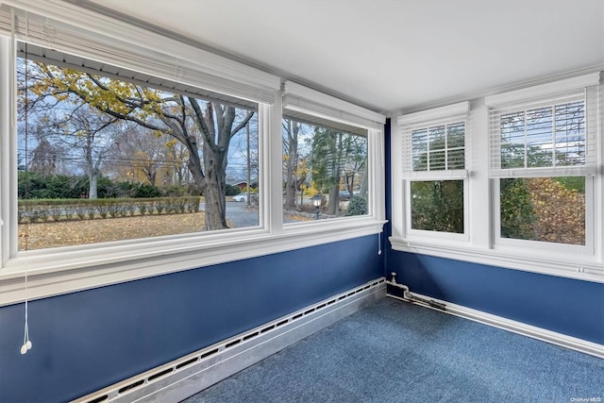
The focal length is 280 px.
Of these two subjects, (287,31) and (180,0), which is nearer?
(180,0)

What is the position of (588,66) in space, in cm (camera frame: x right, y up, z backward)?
(211, 100, -206)

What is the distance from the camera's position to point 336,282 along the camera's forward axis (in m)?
2.76

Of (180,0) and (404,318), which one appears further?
(404,318)

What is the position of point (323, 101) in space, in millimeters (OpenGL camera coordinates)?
(192, 904, -2525)

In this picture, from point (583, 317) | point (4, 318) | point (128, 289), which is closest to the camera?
point (4, 318)

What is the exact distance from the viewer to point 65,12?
1.31m

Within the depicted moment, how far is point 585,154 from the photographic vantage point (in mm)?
2145

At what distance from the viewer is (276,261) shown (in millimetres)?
2258

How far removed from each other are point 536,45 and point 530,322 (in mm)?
2159

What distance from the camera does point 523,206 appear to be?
249 centimetres

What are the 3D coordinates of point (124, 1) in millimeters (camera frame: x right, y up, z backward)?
(-862, 969, -1354)

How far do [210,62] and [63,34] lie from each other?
725 mm

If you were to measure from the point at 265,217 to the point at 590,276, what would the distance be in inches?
99.3

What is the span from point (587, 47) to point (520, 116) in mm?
697

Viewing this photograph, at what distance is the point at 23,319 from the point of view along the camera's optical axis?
1285mm

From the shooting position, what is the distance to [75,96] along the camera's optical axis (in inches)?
58.4

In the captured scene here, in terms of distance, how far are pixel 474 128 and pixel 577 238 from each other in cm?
122

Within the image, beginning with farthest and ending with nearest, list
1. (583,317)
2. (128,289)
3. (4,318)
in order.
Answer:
(583,317) > (128,289) > (4,318)

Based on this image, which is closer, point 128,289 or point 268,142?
point 128,289

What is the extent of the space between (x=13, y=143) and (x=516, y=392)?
3.07 meters

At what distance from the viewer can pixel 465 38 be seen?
1.66 m

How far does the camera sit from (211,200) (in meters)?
2.02
